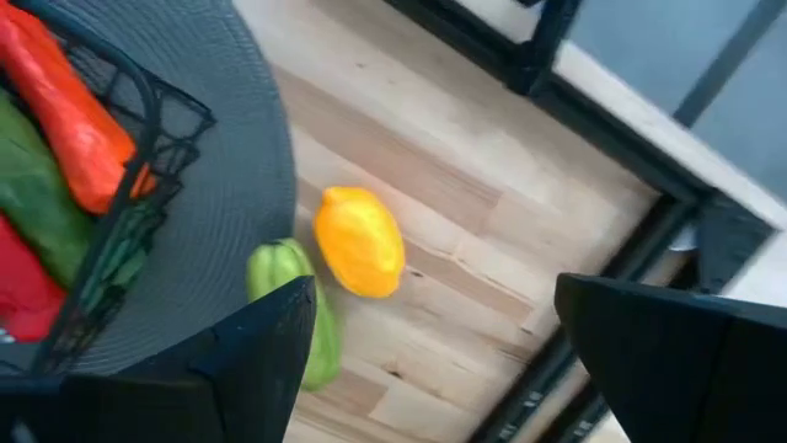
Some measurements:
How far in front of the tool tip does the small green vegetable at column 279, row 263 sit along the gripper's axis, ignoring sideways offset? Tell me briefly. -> 12.2cm in the pointing direction.
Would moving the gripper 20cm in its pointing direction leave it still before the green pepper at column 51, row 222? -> No
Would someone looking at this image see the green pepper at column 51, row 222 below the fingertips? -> No.
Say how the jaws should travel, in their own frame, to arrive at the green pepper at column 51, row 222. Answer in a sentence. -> Move 20.9cm to the left, 2.3cm down and 11.3cm forward.
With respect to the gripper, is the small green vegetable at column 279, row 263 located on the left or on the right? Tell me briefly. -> My answer: left.
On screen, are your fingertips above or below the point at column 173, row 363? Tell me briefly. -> In the image, the fingertips are above the point at column 173, row 363.
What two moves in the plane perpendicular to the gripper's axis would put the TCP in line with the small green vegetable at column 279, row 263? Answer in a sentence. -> It's 8.3cm to the left and 5.3cm down.
